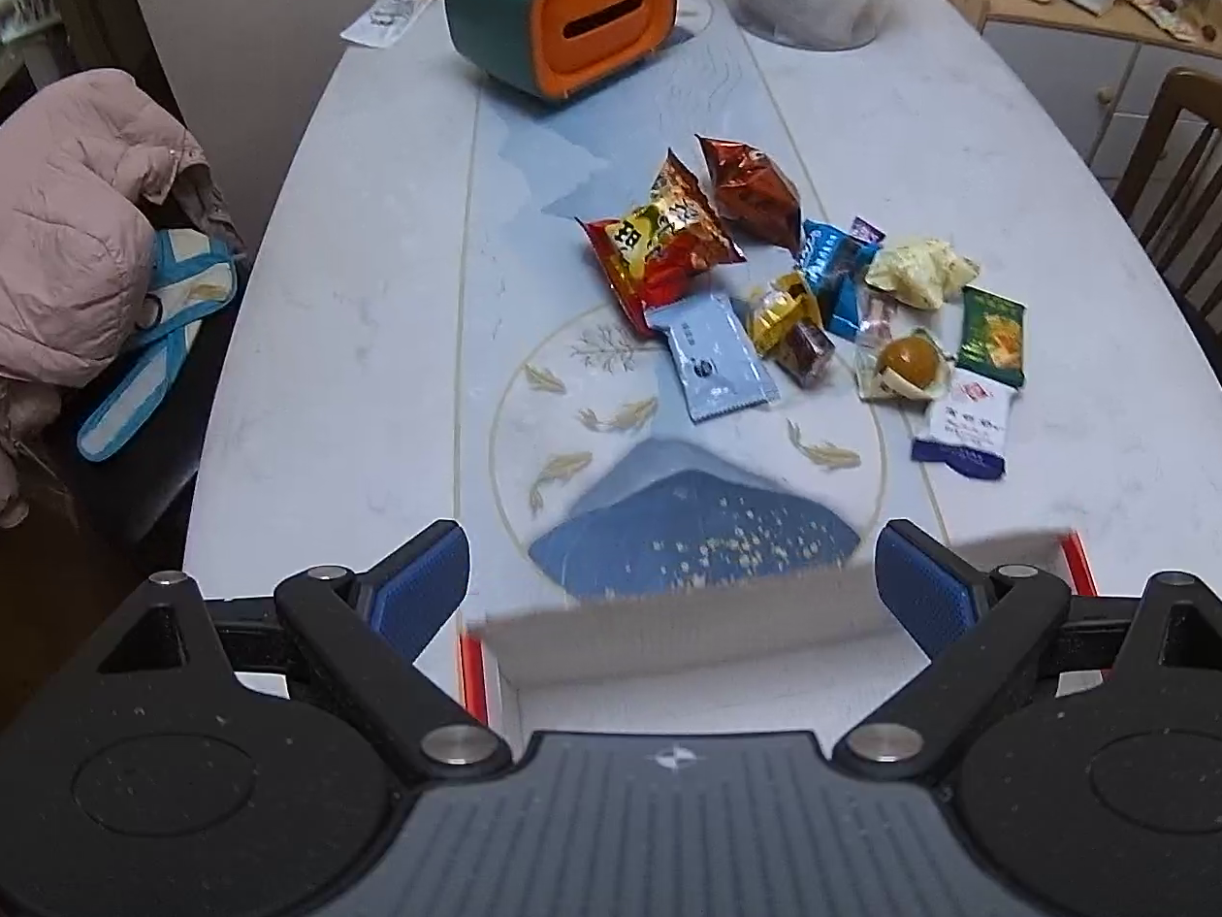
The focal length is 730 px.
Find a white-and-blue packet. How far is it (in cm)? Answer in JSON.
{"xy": [962, 422], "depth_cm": 44.8}
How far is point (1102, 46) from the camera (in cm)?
84.6
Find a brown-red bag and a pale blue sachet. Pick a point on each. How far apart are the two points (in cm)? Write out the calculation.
Brown-red bag: at (748, 185), depth ~ 52.1 cm
Pale blue sachet: at (714, 360), depth ~ 47.5 cm
Offset in the image plane ~ 13.0 cm
Depth offset = 52.1 - 47.5 = 4.6 cm
Straight-line distance = sqrt(offset in the image plane**2 + depth offset**2) = sqrt(13.0**2 + 4.6**2) = 13.8 cm
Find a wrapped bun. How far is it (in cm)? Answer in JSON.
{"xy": [903, 366], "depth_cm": 46.0}
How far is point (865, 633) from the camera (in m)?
0.372
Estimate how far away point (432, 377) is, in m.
0.475
